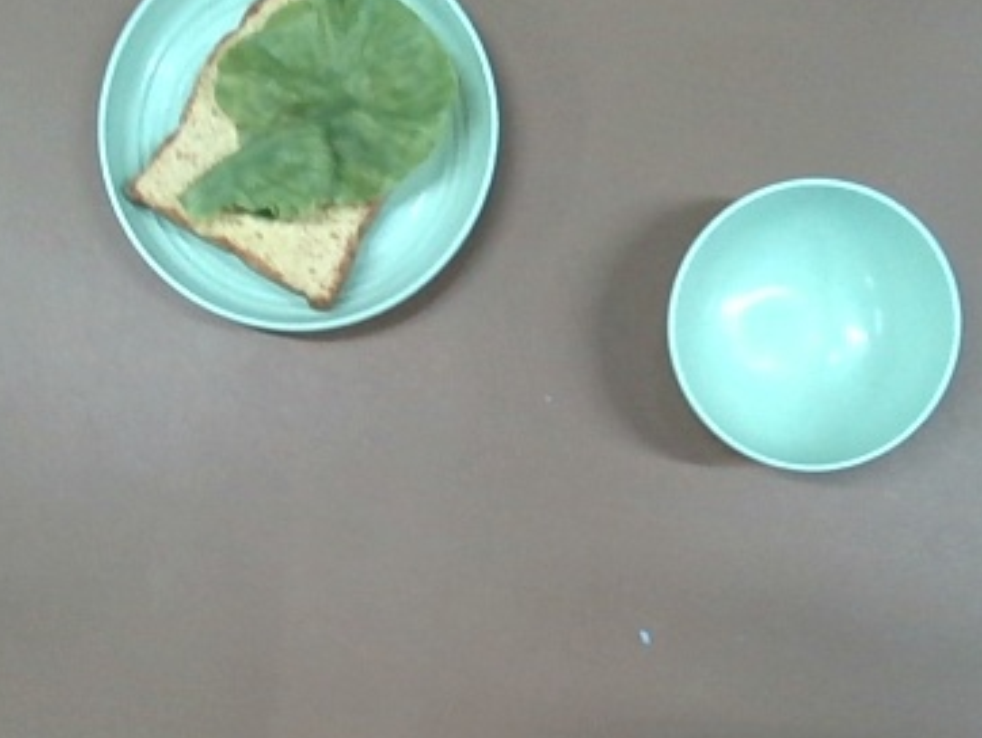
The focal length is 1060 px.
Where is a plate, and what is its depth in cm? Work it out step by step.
Pixel: (196, 4)
Endpoints: (99, 127), (497, 127)
Size in pixels = 497 − 99 = 398 px
Actual size ≈ 19.9 cm
Depth = focal length × actual size / size in pixels = 1060 × 19.9 / 398 = 53.0 cm
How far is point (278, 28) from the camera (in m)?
0.514
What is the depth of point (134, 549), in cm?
55.5
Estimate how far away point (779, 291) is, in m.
0.525
